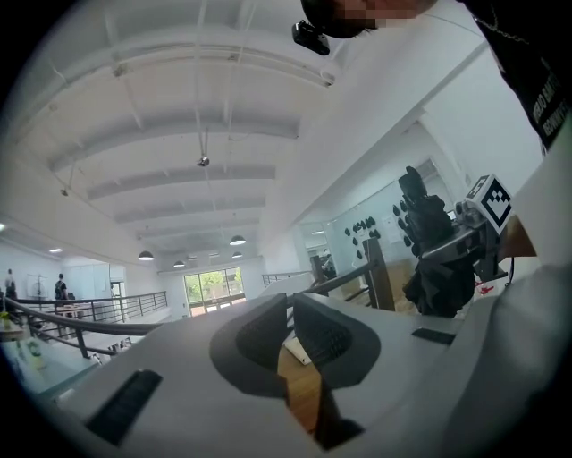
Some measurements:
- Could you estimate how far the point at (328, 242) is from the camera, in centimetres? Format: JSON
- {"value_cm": 413.8}
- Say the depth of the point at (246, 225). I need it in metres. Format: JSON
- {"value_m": 5.781}
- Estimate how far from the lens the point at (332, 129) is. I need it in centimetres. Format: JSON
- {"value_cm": 155.3}
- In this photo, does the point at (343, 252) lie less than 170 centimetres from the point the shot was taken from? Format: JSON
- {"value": false}
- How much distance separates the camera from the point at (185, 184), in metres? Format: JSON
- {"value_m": 2.874}
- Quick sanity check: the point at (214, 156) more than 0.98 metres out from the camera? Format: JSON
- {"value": true}
